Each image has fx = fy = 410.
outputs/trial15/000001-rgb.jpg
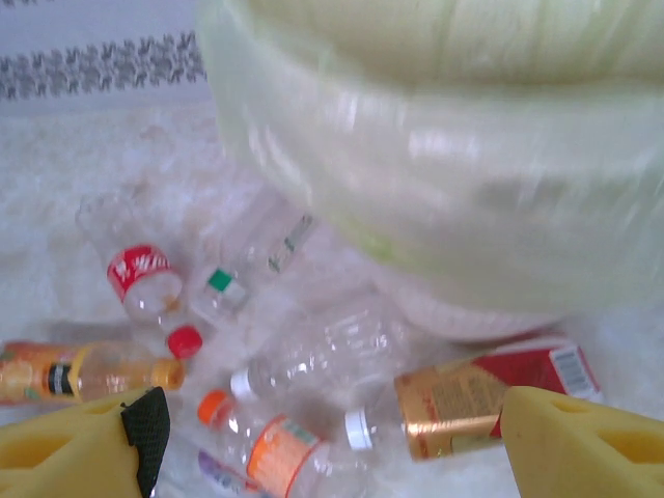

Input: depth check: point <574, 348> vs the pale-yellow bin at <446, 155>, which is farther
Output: Farther: point <574, 348>
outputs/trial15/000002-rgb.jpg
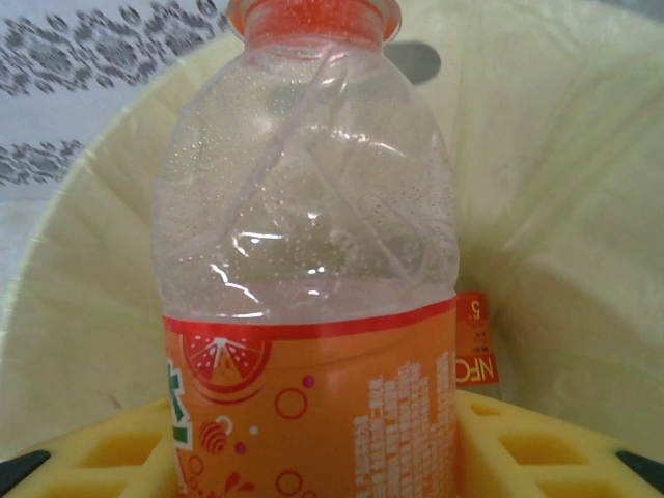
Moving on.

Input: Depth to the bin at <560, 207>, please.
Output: About 229 millimetres from the camera.
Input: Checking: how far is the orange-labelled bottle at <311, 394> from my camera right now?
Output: The camera is 52 millimetres from the orange-labelled bottle at <311, 394>.
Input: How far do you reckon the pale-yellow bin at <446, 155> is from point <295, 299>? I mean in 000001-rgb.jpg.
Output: 326 millimetres
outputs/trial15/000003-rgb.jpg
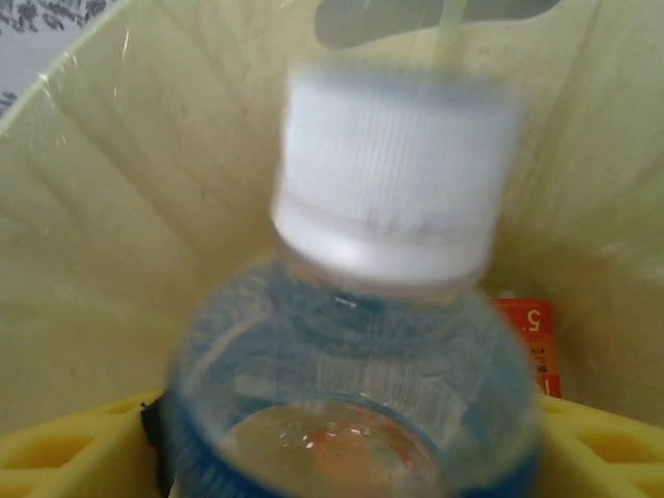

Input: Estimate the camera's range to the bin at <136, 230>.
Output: About 139 millimetres.
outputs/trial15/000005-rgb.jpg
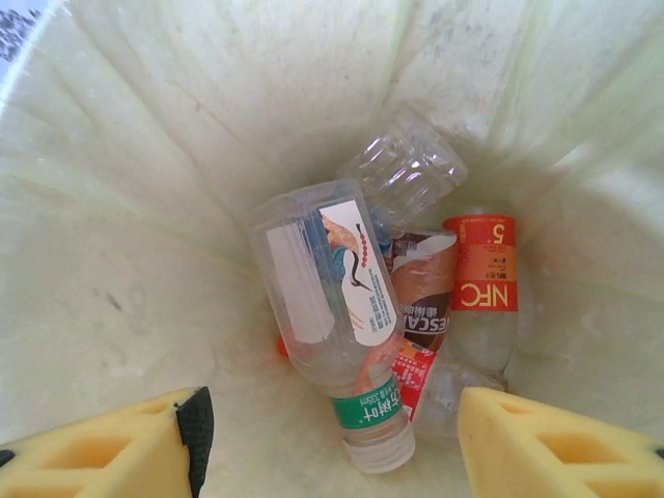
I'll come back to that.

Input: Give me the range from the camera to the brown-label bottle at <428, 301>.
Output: About 300 millimetres.
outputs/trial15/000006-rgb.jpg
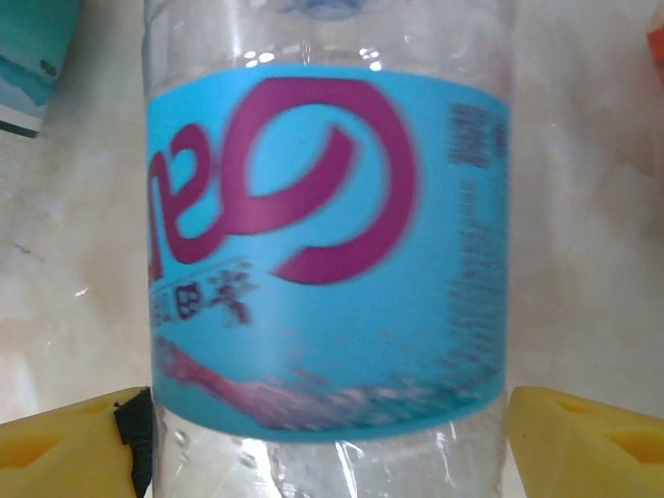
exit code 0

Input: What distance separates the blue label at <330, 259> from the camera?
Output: Somewhere near 52 millimetres.
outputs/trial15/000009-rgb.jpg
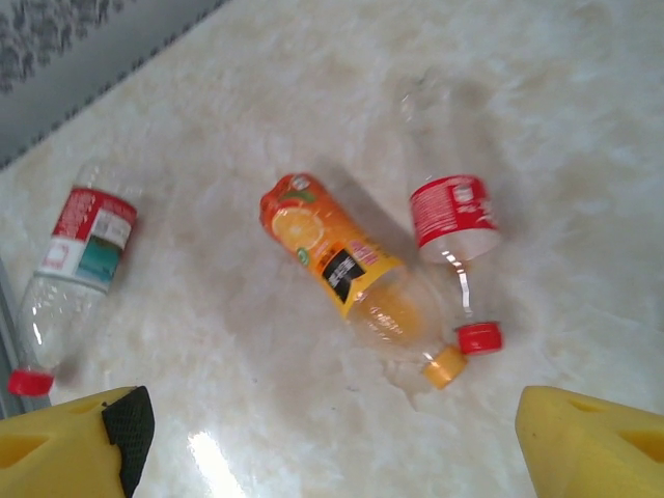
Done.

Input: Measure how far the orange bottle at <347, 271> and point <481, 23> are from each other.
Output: About 324 millimetres apart.
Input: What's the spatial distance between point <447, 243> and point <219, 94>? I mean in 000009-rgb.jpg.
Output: Roughly 336 millimetres.
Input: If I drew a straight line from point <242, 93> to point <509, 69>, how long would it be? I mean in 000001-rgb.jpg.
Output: Estimated: 282 millimetres.
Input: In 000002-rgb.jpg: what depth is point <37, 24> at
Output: I'd say 308 millimetres.
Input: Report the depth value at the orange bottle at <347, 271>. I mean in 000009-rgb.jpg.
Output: Looks like 296 millimetres.
